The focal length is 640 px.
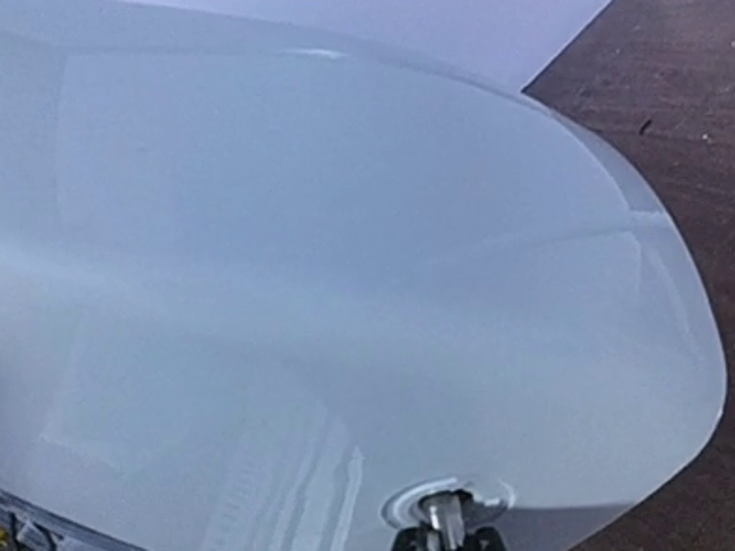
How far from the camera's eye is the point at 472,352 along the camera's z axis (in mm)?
74

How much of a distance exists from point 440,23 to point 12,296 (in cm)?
63.6

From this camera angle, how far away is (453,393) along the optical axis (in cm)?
7.7

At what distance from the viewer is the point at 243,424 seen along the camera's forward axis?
0.261 feet

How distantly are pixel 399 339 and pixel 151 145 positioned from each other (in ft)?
0.13

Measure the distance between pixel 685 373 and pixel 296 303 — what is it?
0.183 ft

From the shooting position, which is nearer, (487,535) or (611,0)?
(487,535)

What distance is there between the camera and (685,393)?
8.4cm

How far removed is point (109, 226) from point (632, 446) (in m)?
0.08

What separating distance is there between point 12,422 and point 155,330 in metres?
0.03

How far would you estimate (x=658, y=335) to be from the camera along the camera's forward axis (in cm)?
8.3

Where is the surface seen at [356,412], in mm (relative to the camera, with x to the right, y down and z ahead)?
(-2, 17, 78)

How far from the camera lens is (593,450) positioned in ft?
0.28

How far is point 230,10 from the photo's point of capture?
56.9cm

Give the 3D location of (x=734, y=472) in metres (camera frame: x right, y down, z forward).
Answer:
(0.146, 0.084, 0.222)

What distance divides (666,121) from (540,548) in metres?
0.39

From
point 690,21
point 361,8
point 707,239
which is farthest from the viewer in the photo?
point 361,8

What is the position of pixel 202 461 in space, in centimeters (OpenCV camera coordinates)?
(-2.3, 2.6, 8.5)

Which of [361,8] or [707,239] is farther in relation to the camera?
[361,8]

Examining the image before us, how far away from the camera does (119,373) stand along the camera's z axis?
7.4cm

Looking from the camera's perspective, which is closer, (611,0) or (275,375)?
(275,375)

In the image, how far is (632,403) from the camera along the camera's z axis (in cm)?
8.1

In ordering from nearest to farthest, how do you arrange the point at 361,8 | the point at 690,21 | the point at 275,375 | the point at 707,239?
the point at 275,375, the point at 707,239, the point at 690,21, the point at 361,8
